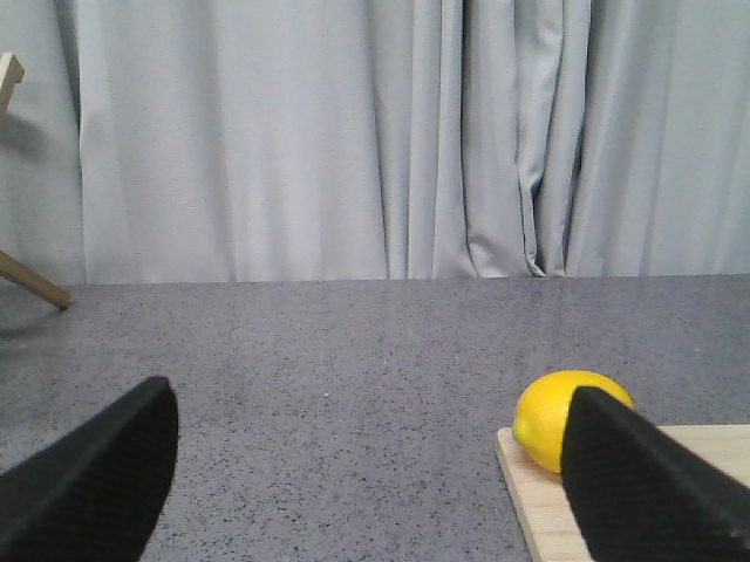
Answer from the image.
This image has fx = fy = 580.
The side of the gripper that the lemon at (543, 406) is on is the right.
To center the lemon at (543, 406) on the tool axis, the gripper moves 11cm right and 15cm down.
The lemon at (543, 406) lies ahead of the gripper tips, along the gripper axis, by 23cm.
